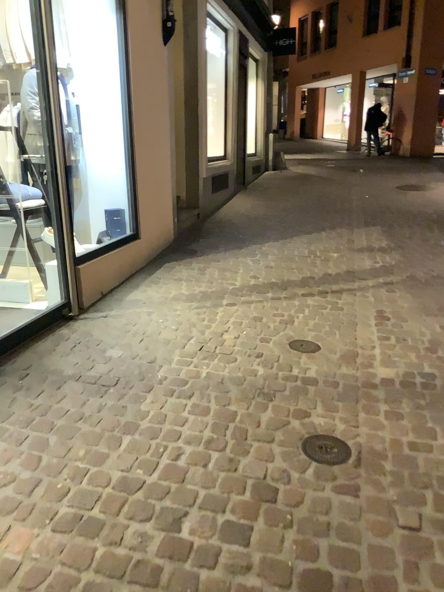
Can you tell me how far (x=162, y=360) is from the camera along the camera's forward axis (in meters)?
2.74

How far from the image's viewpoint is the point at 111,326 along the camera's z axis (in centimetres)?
319

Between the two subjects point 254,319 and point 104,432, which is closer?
point 104,432

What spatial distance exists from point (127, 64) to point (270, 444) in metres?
3.40

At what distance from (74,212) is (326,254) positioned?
2.44 metres

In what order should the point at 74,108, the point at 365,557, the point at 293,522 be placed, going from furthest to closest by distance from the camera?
the point at 74,108, the point at 293,522, the point at 365,557

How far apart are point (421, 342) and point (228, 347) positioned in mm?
1167

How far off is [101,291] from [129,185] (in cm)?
110

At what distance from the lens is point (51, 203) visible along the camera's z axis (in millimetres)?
3219

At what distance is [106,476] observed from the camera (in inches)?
73.3

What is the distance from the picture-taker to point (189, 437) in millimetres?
2105

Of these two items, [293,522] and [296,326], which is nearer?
[293,522]

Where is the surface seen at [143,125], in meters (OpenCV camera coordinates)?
(-0.71, -1.50, 4.46)

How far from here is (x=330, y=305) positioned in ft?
11.7

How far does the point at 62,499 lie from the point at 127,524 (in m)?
0.27

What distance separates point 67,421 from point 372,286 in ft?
8.67

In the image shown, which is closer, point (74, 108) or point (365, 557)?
point (365, 557)

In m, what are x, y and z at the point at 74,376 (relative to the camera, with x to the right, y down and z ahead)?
(-0.76, 0.45, 2.52)

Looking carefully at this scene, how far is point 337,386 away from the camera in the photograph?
99.3 inches

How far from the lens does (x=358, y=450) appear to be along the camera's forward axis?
2.04 meters

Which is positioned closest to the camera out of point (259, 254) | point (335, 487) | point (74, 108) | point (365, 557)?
point (365, 557)

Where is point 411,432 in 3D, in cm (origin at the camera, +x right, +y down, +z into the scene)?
(84, 63, 215)

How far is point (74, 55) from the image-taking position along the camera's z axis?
13.7 feet
